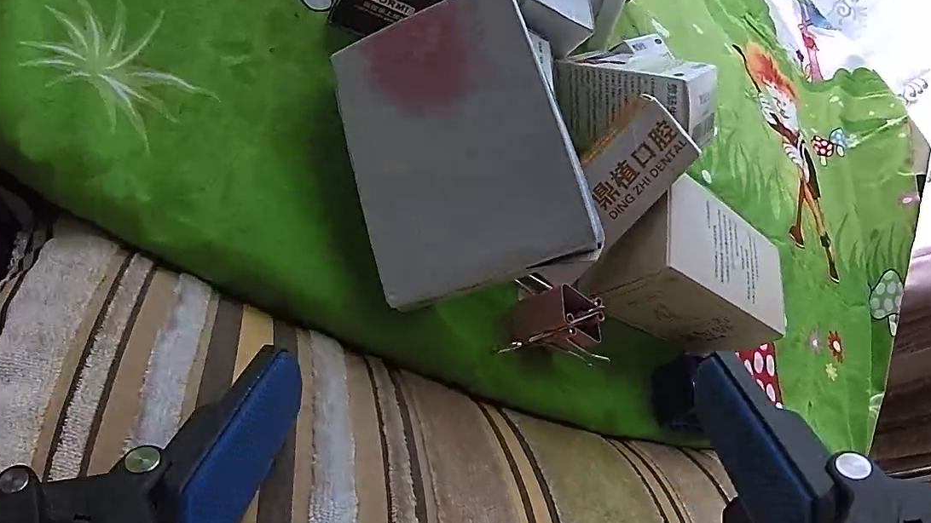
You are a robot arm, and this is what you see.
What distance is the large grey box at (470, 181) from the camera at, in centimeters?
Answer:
14.9
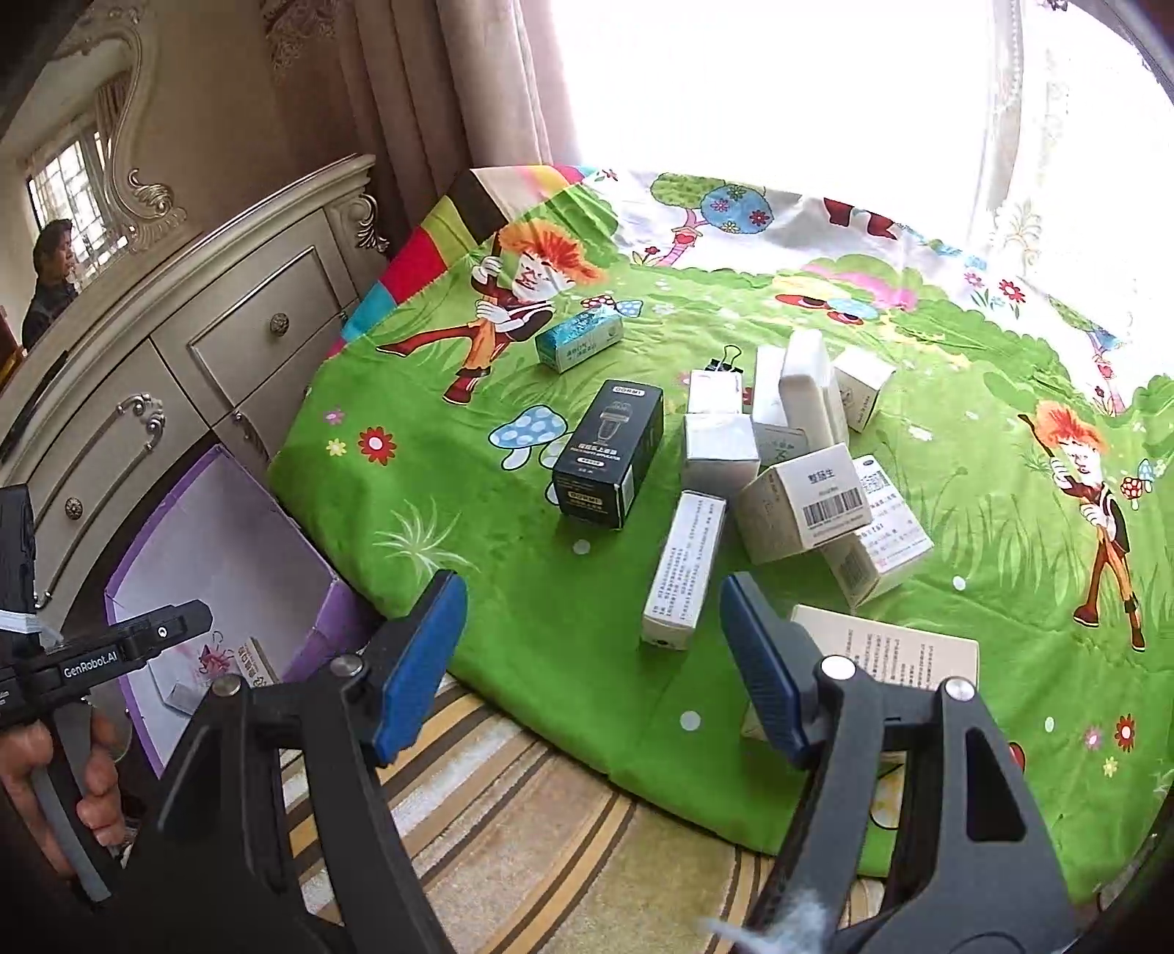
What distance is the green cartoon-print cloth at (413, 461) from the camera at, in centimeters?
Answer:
30.7
